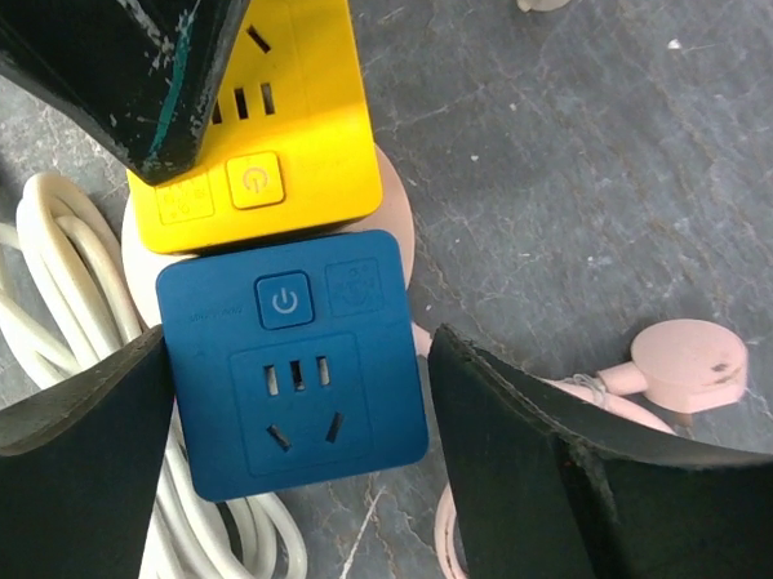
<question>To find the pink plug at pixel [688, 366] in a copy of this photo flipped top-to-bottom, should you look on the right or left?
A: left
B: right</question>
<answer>B</answer>
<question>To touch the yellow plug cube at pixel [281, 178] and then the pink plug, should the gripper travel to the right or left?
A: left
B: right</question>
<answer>B</answer>
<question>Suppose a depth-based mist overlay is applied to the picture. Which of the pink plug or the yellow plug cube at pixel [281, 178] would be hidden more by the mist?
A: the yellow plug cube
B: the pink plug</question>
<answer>B</answer>
